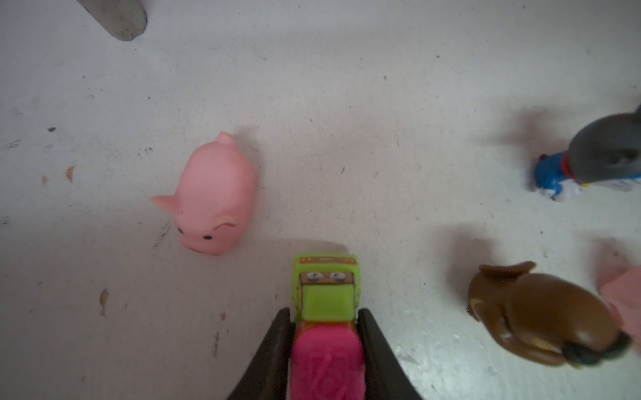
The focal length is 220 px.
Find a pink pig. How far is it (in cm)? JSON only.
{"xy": [212, 197], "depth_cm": 9.1}
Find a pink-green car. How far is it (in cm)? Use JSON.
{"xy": [326, 305], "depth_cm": 8.0}
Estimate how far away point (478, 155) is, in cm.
12.1
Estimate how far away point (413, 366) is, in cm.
10.3
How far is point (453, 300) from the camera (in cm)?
10.8
